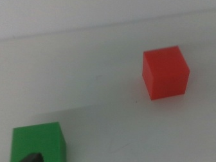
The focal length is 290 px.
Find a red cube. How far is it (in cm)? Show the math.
Location: (166, 73)
Edges: (161, 48), (170, 96)
Apparent size = √((170 - 161)² + (96 - 48)²) = 49 px
Actual size ≈ 7.0 cm
Distance = focal length × actual size / apparent size = 290 × 7.0 / 49 = 41.4 cm
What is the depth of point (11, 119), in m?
0.408
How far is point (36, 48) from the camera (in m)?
0.502
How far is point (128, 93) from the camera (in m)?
0.436
